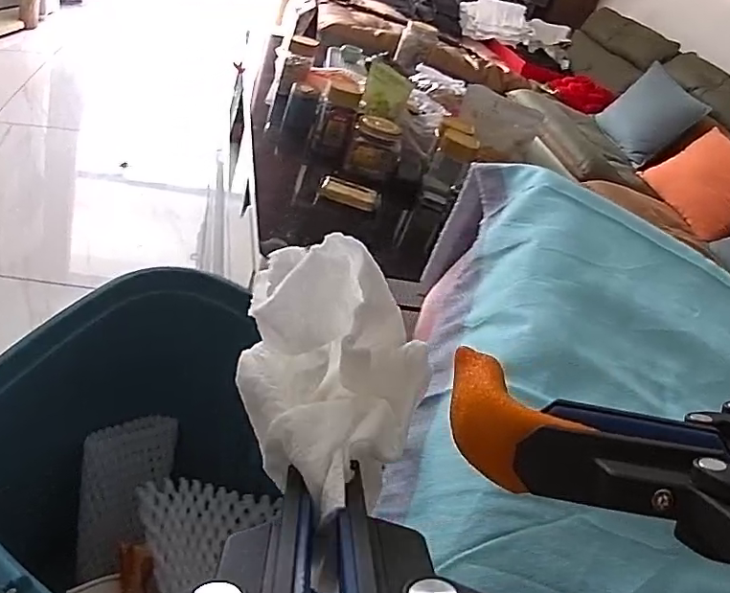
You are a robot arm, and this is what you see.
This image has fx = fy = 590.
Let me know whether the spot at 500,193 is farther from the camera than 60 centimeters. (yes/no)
no
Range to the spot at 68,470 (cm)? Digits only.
28
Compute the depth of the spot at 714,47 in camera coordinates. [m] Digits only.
2.20
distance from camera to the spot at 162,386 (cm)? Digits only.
30
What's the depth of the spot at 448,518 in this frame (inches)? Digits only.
7
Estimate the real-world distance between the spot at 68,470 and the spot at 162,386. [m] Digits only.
0.07
